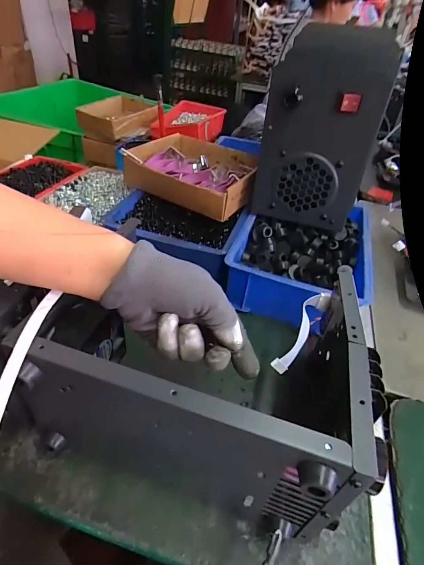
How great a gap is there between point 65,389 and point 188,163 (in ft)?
1.681

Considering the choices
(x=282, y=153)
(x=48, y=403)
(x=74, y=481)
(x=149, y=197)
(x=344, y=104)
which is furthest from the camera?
(x=149, y=197)

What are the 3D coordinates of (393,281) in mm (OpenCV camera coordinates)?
(329, -2, 610)

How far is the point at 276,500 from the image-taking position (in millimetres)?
266

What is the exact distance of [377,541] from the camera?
0.307 m

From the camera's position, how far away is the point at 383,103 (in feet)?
1.384

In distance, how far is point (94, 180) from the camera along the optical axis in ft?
2.213

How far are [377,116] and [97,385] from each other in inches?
17.83

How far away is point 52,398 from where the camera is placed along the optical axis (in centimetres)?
27.3

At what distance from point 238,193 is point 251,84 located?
2021 mm

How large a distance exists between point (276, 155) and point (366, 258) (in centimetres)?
20.3

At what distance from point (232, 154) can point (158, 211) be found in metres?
0.192

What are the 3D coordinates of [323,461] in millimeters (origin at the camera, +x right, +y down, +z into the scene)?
(70, 112, 211)

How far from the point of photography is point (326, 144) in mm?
465

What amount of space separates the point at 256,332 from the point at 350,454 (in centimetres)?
28.0

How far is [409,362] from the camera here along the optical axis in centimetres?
48.0

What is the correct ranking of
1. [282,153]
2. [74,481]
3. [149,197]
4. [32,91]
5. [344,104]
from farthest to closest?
[32,91] → [149,197] → [282,153] → [344,104] → [74,481]

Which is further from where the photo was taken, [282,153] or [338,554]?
[282,153]

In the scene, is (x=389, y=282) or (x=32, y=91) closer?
(x=389, y=282)

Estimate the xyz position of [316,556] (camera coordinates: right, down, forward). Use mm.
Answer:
(91, 238, 292)

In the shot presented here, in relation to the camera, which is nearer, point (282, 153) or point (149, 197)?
point (282, 153)

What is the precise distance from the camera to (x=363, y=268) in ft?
1.586

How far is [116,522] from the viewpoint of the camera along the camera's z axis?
11.62 inches
